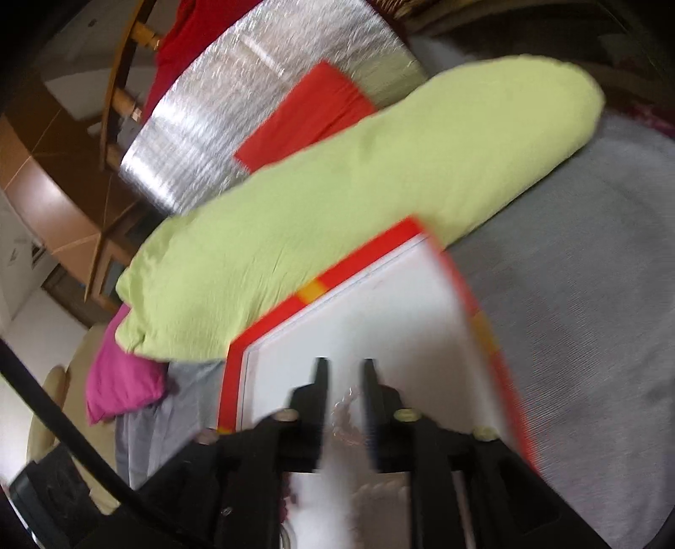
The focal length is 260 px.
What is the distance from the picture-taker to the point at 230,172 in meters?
0.732

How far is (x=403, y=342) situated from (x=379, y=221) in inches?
4.19

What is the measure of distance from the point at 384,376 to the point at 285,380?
0.361ft

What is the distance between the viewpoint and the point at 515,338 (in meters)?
0.135

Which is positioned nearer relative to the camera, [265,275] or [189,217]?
[265,275]

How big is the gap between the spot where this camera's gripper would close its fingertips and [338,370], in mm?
77

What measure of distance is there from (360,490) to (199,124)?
3.070 ft

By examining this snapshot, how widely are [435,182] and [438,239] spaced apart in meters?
0.049

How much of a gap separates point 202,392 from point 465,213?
0.450 m

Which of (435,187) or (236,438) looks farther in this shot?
(435,187)

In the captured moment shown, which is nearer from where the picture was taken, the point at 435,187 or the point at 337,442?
the point at 337,442

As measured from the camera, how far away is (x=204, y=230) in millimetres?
286

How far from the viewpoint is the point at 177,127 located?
22.82 inches

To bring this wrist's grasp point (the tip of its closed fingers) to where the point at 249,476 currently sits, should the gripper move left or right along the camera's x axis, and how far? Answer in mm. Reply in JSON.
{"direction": "left", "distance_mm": 26}

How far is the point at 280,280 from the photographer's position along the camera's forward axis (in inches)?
10.52

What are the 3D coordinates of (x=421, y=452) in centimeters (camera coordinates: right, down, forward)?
(2.3, 4.4, 6.2)

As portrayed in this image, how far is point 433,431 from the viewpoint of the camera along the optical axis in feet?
0.233

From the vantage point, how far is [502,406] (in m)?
0.110

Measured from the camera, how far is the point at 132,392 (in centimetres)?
42.1

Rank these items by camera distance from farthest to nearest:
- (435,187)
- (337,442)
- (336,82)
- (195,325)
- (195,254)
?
1. (336,82)
2. (195,325)
3. (195,254)
4. (435,187)
5. (337,442)

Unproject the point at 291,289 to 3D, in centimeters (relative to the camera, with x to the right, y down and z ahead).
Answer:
(-5.3, -0.8, 26.9)

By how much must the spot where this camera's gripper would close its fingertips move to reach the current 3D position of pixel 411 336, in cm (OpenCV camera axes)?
(4.8, -0.9, 4.6)

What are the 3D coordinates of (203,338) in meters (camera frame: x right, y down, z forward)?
(-0.195, 0.058, 0.327)

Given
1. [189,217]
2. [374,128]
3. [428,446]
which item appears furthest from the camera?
[189,217]

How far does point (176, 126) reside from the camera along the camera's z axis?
57.7cm

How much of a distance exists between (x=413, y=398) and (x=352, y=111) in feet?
2.155

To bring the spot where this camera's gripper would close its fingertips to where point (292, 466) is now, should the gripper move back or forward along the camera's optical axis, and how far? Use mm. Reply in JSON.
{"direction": "back", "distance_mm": 60}
